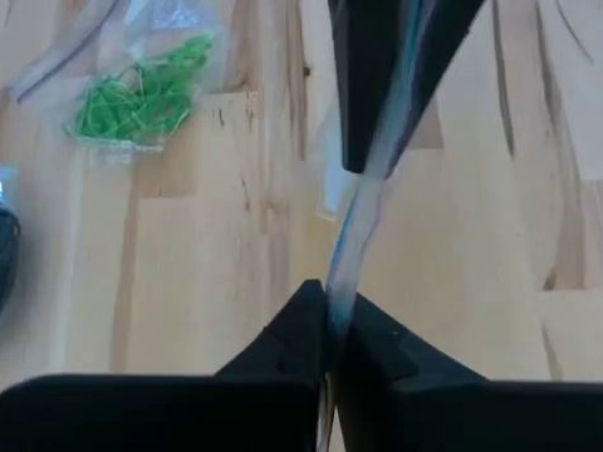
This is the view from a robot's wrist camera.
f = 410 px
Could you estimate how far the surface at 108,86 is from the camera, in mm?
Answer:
289 mm.
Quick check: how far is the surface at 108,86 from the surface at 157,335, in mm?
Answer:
Around 181 mm, point to point.
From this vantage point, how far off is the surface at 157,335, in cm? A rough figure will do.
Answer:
About 26 cm.
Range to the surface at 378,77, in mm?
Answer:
86 mm.
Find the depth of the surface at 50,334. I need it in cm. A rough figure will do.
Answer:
Looks like 27 cm.
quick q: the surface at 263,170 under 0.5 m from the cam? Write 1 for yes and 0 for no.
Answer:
1
